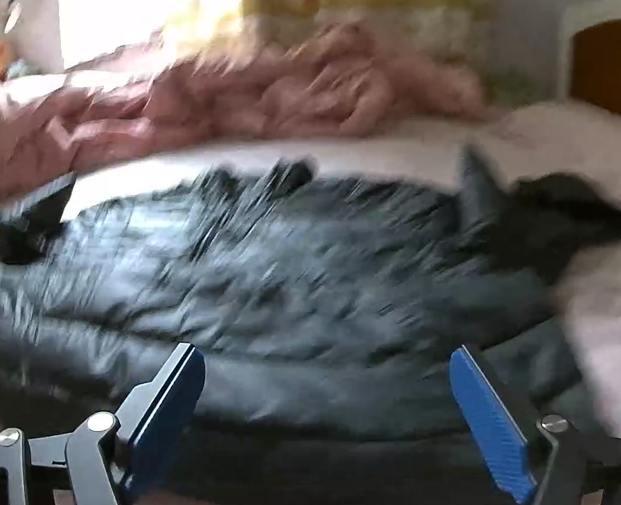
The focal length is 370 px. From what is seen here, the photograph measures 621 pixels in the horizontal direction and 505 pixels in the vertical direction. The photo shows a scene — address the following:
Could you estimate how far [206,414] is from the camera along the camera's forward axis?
0.538 feet

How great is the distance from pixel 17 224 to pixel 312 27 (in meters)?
1.143

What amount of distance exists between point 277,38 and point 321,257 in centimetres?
113.7

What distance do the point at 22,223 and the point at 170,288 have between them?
261 mm

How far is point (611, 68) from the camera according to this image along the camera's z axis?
29.47 inches

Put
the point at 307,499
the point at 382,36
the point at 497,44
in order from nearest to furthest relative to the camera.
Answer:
the point at 307,499, the point at 382,36, the point at 497,44

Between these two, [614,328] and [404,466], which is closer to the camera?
[404,466]

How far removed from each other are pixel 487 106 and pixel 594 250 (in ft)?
2.157

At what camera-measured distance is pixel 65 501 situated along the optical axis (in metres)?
0.132

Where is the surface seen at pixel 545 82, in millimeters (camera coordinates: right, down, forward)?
(928, -681, 1118)

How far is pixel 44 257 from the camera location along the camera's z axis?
36.3cm

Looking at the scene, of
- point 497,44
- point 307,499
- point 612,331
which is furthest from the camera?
point 497,44

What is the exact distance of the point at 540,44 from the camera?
1.039 m

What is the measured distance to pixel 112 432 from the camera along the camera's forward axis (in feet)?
0.220

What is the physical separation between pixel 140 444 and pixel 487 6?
140.4cm

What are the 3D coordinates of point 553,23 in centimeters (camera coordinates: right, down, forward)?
(93.7, -89.7, 97.6)

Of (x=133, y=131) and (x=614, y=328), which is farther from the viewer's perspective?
(x=133, y=131)

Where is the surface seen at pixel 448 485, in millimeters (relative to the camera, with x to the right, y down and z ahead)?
(63, 109, 136)

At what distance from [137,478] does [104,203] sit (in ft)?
1.781

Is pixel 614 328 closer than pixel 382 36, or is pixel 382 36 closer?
pixel 614 328

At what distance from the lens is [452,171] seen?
1.798ft

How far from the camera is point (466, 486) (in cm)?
13.4

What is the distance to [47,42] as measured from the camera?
120.4cm
